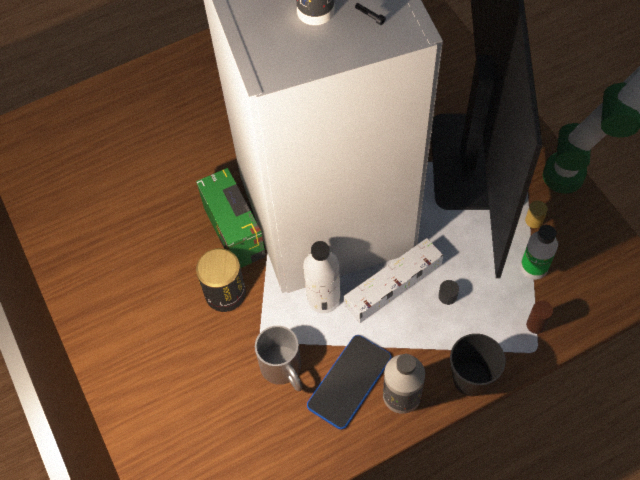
0.2 metres: is the can at column 221, row 280 wider than that? Write 1 for yes and 0 for no. -> 0
What depth does the camera see the cylinder at column 536, row 214 at? No need to be exact. -> approx. 1.6 metres
For this image, determine the depth of the mug at column 279, row 351. No need to be exact. -> approx. 1.6 metres
